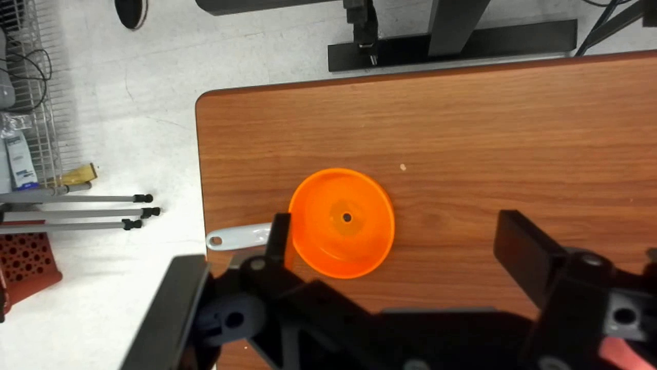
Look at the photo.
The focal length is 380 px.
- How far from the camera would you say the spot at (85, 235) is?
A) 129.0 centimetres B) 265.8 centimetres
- A
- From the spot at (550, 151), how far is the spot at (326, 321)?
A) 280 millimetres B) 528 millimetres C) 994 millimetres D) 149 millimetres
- A
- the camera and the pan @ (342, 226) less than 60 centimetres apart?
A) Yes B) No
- A
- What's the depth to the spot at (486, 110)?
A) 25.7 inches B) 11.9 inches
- B
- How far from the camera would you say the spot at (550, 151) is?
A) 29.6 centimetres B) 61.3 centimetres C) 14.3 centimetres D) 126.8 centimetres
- A
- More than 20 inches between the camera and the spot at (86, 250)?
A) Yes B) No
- A
